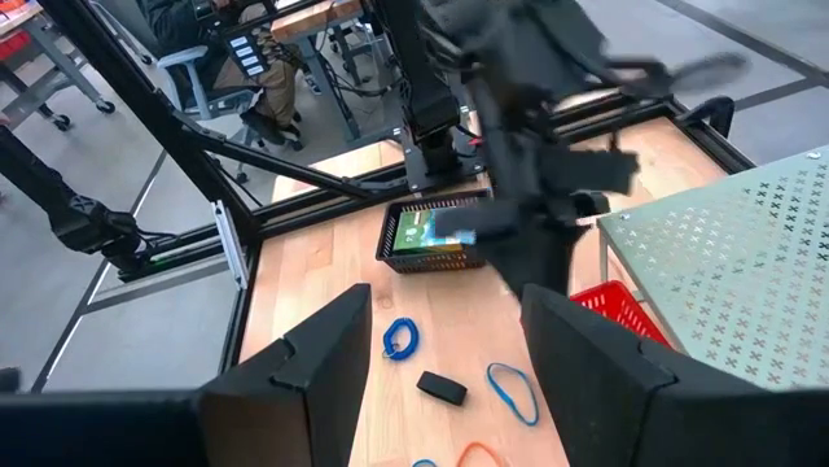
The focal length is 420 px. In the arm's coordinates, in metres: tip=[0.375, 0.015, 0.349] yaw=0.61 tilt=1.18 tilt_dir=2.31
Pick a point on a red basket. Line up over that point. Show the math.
Red basket: at (609, 299)
Going straight down, the gripper lands: below the picture
Gap right in the picture ≈ 0.103 m
Gap up in the picture ≈ 0.200 m
Picture right, in the arm's axes = (cos(yaw), sin(yaw)) = (cos(0.61), sin(0.61)) = (0.820, 0.573)
Picture up, in the arm's axes = (-sin(yaw), cos(yaw)) = (-0.573, 0.820)
Move = gap right · picture right + gap up · picture up = 0.103 · (0.820, 0.573) + 0.200 · (-0.573, 0.820) = (-0.030, 0.223) m
New position = tip + move = (0.375, 0.015) + (-0.030, 0.223) = (0.345, 0.238) m
Distance to move = √((-0.030)² + 0.223²) = 0.225 m
Lined up already (within 0.02 m)? 0.225 ≥ 0.02, so no
